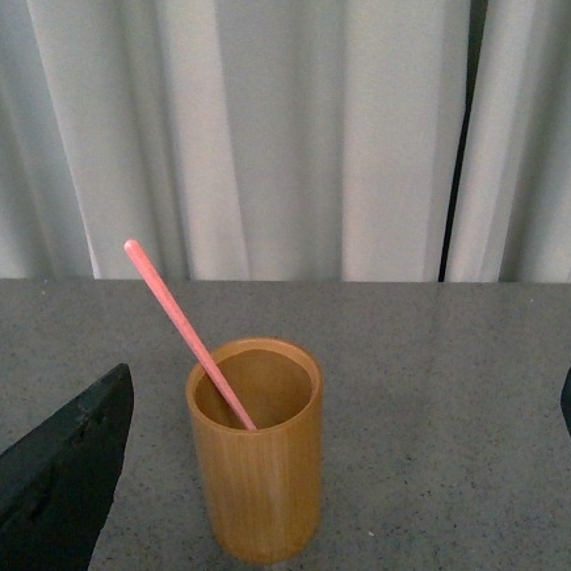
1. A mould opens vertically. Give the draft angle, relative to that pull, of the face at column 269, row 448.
1°.
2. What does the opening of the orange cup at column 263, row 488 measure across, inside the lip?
0.07 meters.
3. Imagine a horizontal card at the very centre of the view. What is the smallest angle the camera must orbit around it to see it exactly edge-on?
32°.
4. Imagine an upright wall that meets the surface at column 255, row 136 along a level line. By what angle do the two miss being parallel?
3°.
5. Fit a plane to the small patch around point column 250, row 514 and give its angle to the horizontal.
87°.
